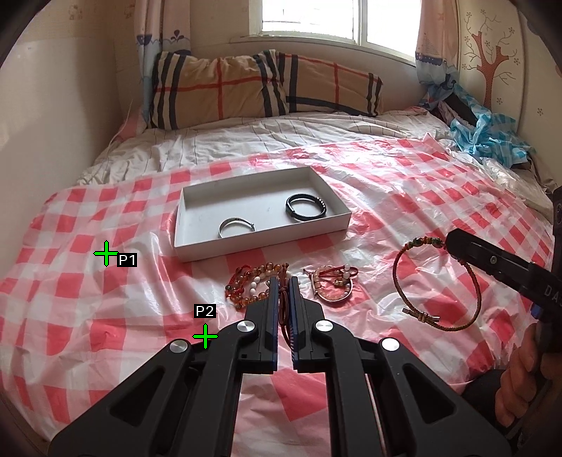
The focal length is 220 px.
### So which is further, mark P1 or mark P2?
mark P1

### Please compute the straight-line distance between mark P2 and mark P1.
25.6 centimeters

